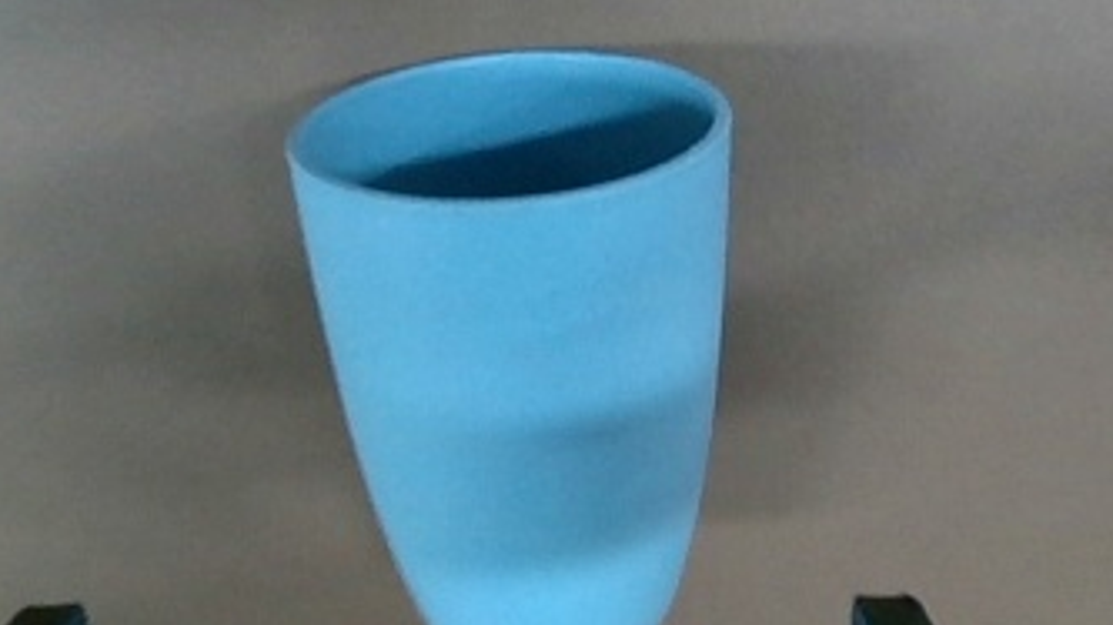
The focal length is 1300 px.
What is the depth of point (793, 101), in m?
0.256
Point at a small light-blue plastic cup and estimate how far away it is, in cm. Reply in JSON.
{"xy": [519, 208], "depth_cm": 20.3}
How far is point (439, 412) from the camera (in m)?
0.221
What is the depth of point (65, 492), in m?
0.293
